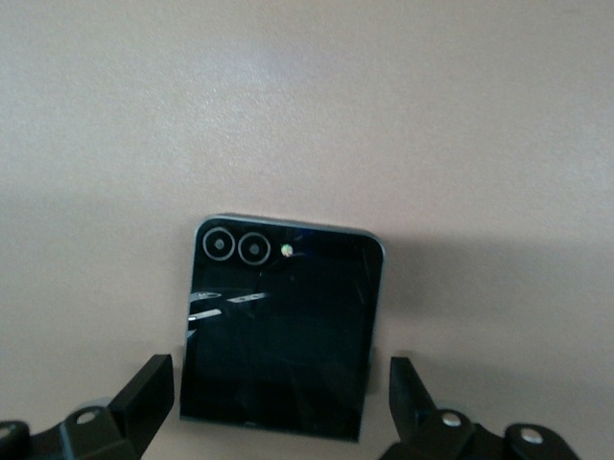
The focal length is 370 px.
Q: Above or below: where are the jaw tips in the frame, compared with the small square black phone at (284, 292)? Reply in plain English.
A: The jaw tips appear below the small square black phone at (284, 292) in the frame.
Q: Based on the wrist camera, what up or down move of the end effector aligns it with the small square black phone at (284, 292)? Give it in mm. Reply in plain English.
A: Nudge it 38 mm up.
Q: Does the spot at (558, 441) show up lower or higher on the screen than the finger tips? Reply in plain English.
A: In the picture, the spot at (558, 441) appears lower than the finger tips.
